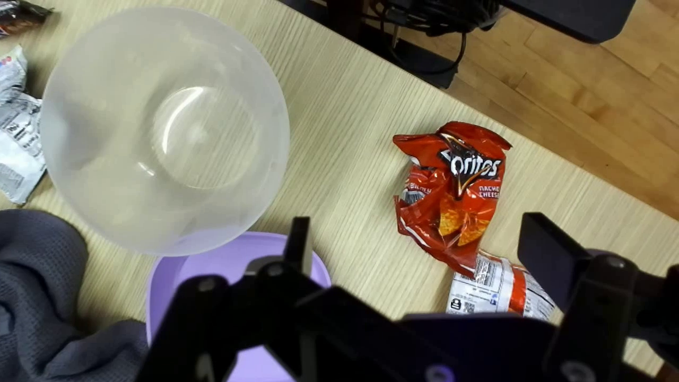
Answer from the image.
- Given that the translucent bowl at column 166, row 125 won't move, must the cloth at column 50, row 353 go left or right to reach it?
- right
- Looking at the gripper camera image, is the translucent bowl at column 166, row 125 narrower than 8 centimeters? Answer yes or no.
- no
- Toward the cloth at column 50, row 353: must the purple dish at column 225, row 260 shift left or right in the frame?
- left
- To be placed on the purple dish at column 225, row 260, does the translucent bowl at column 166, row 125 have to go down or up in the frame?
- down
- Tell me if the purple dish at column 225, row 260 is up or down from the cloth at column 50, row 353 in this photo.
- up
